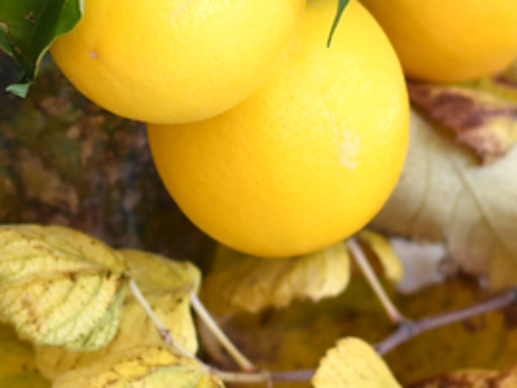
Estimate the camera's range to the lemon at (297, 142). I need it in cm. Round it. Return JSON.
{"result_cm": 77}

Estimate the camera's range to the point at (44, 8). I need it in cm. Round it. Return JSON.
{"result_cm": 73}

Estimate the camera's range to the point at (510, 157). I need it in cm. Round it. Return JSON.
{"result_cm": 89}

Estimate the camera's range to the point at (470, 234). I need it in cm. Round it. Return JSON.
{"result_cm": 89}

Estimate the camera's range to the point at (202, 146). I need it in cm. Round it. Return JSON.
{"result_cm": 78}

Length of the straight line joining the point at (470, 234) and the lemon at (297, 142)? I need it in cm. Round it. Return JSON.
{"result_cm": 14}

